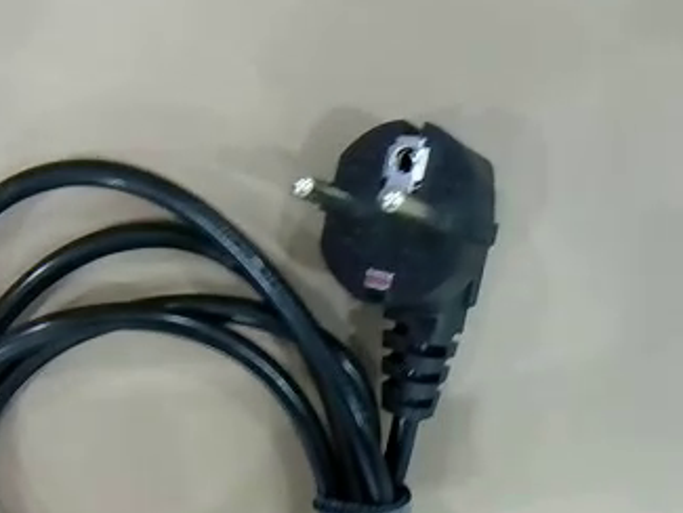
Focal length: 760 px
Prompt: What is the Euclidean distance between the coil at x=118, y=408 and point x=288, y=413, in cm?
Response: 4.1

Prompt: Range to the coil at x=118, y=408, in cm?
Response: 17.3

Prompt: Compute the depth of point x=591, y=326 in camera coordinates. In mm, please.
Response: 185

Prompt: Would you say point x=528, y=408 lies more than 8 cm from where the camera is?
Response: Yes.

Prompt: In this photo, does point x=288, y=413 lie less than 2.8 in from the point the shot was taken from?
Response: No.

